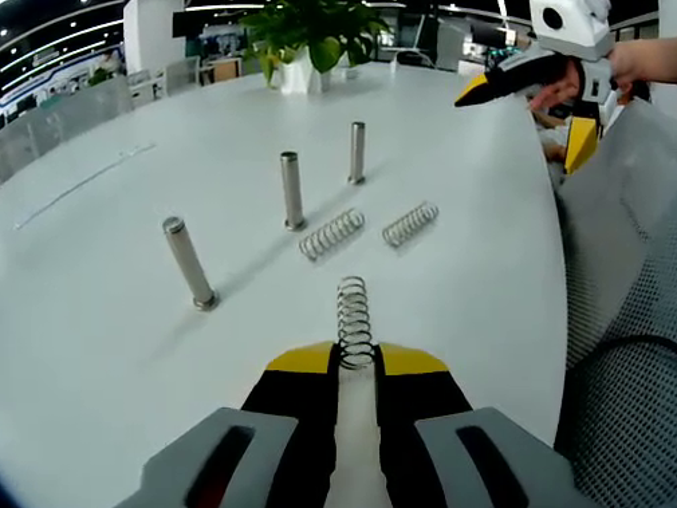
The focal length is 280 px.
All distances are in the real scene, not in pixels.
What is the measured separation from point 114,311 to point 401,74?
1270mm

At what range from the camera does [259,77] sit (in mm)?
979

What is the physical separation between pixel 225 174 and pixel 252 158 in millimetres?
46

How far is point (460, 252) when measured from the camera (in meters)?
0.192

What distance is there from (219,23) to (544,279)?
21.840ft

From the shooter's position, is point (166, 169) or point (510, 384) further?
point (166, 169)

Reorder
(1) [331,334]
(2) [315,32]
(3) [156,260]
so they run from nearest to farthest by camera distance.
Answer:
1. (1) [331,334]
2. (3) [156,260]
3. (2) [315,32]

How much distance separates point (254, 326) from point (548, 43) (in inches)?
13.59

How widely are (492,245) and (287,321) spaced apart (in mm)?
158

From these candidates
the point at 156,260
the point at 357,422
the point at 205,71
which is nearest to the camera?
the point at 357,422

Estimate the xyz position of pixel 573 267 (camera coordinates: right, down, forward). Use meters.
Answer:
(0.202, 0.019, 0.185)

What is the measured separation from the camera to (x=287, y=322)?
0.499ft

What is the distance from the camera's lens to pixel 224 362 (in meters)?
0.131

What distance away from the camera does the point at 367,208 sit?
0.768 feet

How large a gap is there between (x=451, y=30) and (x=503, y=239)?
5.989m

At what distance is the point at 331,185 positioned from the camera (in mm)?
263

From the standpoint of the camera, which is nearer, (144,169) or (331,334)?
(331,334)

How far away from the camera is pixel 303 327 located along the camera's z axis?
149 mm

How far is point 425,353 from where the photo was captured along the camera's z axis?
0.328 ft

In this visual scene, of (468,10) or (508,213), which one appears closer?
(508,213)

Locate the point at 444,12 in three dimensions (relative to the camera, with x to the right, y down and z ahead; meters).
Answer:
(2.156, -4.860, 3.920)

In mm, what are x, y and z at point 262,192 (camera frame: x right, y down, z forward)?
(-72, -57, 255)

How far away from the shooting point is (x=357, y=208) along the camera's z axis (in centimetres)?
23.4
